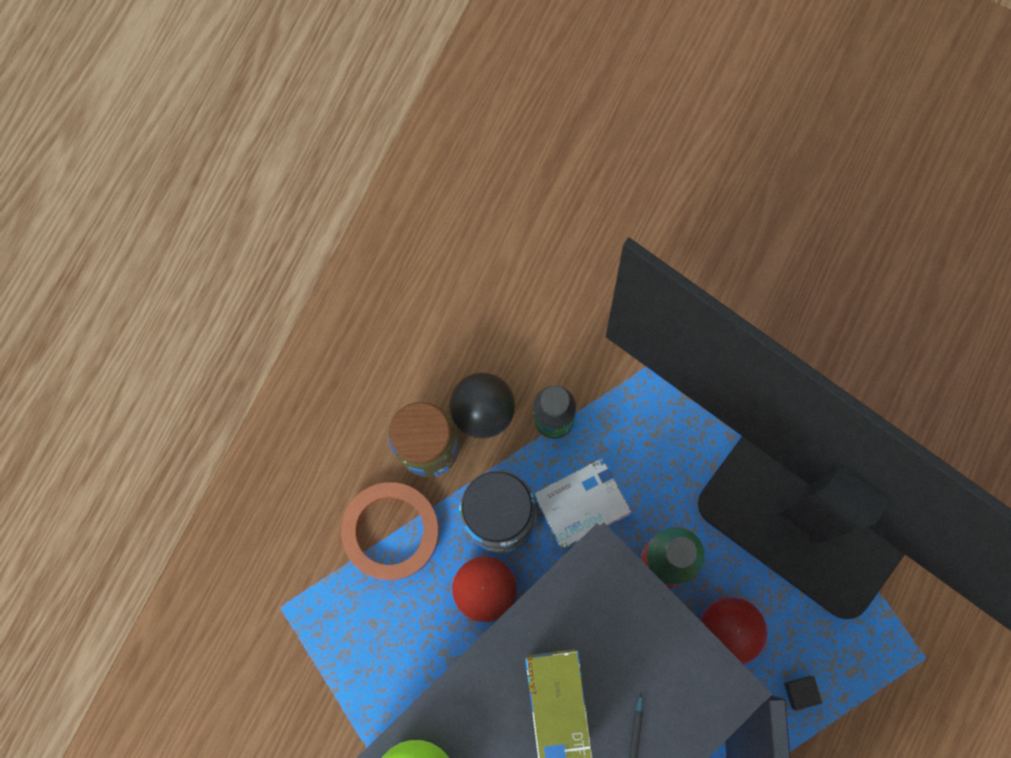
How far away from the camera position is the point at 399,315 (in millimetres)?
1621

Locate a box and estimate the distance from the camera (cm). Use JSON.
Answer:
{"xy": [558, 705], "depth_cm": 104.0}

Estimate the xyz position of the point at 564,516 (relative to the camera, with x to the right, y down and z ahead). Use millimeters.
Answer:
(65, 152, 1543)

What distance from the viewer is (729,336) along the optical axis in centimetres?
117.1

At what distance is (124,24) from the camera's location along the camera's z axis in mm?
2415

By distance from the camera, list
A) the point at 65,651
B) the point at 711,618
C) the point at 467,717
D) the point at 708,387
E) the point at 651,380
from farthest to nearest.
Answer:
the point at 65,651, the point at 651,380, the point at 711,618, the point at 708,387, the point at 467,717

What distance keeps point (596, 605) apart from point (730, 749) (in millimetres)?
367

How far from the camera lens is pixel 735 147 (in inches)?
64.78

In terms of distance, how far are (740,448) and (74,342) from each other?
123.5cm

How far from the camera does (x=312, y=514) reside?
5.189ft

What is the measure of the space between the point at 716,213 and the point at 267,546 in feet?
2.109

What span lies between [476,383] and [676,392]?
234 millimetres

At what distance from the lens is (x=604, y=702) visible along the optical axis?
1.199 metres

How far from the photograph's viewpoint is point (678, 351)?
1334mm

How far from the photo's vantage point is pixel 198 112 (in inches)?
93.74

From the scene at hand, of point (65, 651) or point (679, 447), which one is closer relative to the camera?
point (679, 447)

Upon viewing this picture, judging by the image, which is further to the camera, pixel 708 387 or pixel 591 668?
pixel 708 387

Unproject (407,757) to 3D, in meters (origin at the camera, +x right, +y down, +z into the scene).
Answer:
(-0.080, 0.309, 1.140)
